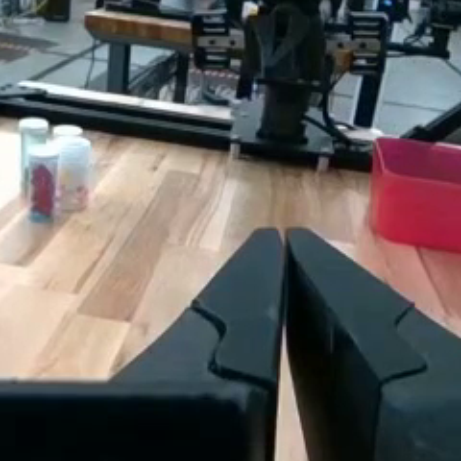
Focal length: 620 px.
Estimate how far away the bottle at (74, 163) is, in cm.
58.6
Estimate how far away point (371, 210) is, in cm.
62.6
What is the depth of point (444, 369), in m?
0.061
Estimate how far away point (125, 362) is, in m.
0.384
